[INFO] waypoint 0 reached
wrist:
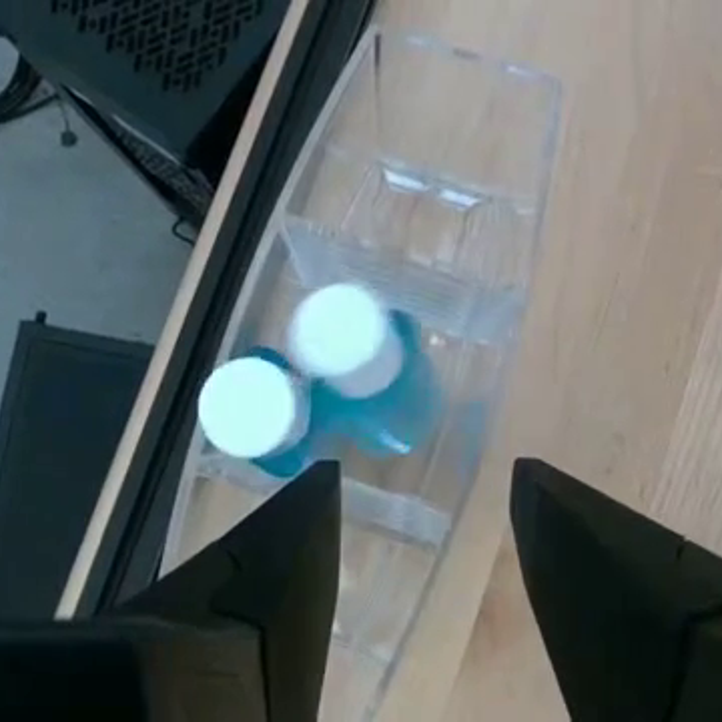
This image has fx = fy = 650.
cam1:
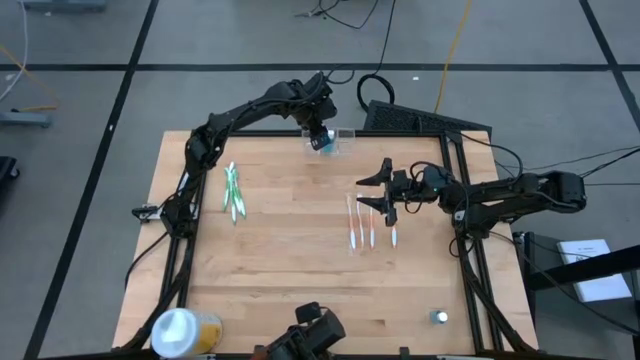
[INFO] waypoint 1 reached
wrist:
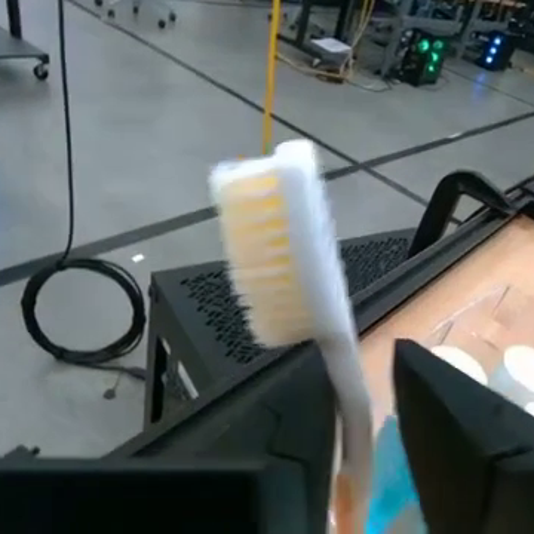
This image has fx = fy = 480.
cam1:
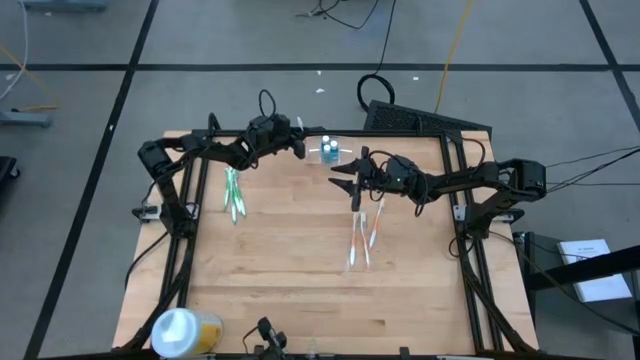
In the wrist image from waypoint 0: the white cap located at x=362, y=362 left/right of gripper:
left
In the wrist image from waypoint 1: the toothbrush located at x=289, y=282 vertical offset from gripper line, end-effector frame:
2.7 cm up
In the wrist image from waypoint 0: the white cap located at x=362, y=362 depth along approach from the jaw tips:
4.1 cm
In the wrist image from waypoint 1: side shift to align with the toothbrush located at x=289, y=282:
1.4 cm to the left
